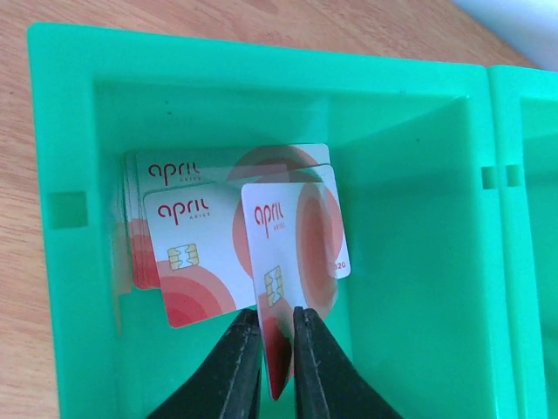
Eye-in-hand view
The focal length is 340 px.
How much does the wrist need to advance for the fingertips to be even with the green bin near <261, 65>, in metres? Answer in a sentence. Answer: Projected onto the approach axis, the distance from the fingertips to the green bin near <261, 65> comes to 0.013 metres.
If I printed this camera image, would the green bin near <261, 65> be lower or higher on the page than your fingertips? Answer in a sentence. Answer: In the camera image, the green bin near <261, 65> appears higher than the fingertips.
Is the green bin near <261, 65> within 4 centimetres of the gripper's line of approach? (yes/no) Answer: No.
